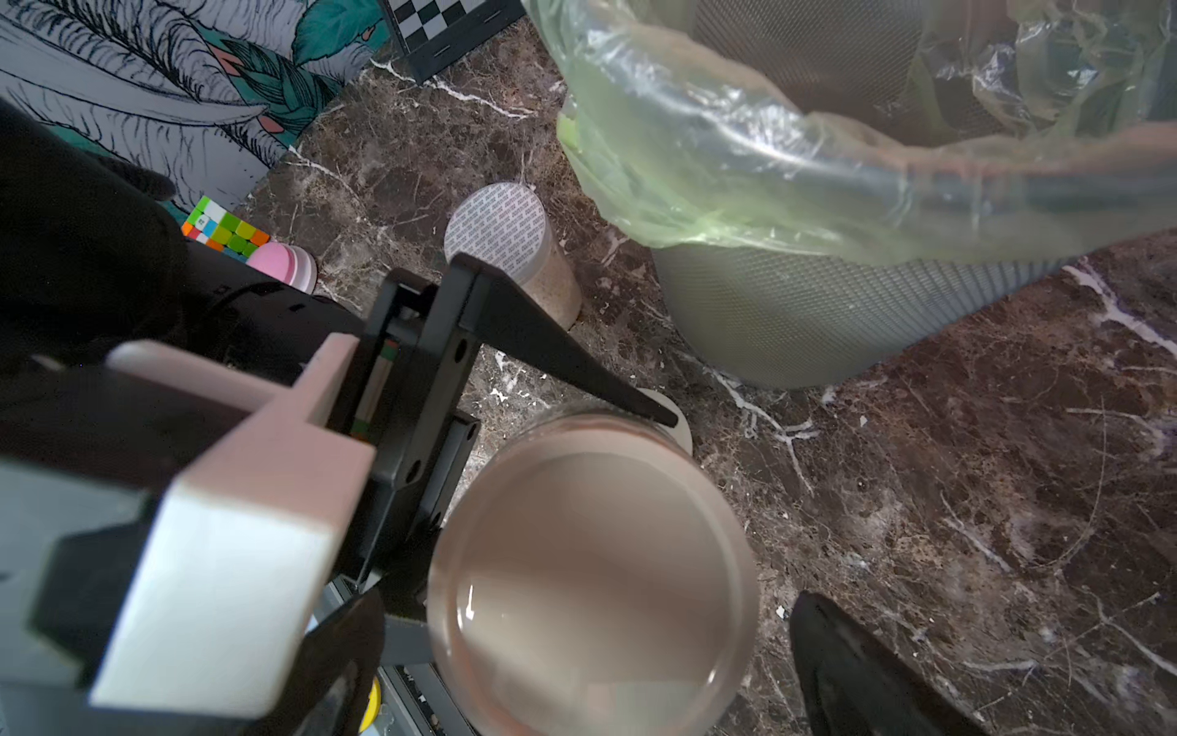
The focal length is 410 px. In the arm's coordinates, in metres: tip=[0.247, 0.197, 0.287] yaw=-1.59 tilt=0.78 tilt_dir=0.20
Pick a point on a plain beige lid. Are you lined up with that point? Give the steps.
Plain beige lid: at (593, 574)
Where the gripper would land if lowered vertically: (594, 604)
Error right in the picture ≈ 0.000 m
Error up in the picture ≈ 0.007 m
Picture right, in the arm's axes = (cos(yaw), sin(yaw)) = (cos(-1.59), sin(-1.59)) = (-0.019, -1.000)
Picture up, in the arm's axes = (-sin(yaw), cos(yaw)) = (1.000, -0.019)
Move = error right · picture right + error up · picture up = 0.000 · (-0.019, -1.000) + 0.007 · (1.000, -0.019) = (0.007, 0.000) m
New position = tip + move = (0.247, 0.197) + (0.007, 0.000) = (0.254, 0.197) m
Distance to move = √(0.007² + 0.000²) = 0.007 m
Lined up (within 0.02 m)? 0.007 < 0.02, so yes
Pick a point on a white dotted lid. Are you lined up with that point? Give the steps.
White dotted lid: at (501, 232)
Where the gripper would land if lowered vertically: (594, 604)
Error right in the picture ≈ -0.098 m
Error up in the picture ≈ 0.210 m
Picture right, in the arm's axes = (cos(yaw), sin(yaw)) = (cos(-1.59), sin(-1.59)) = (-0.019, -1.000)
Picture up, in the arm's axes = (-sin(yaw), cos(yaw)) = (1.000, -0.019)
Move = error right · picture right + error up · picture up = -0.098 · (-0.019, -1.000) + 0.210 · (1.000, -0.019) = (0.212, 0.094) m
New position = tip + move = (0.247, 0.197) + (0.212, 0.094) = (0.459, 0.291) m
Distance to move = √(0.212² + 0.094²) = 0.232 m
Lined up (within 0.02 m)? 0.232 ≥ 0.02, so no
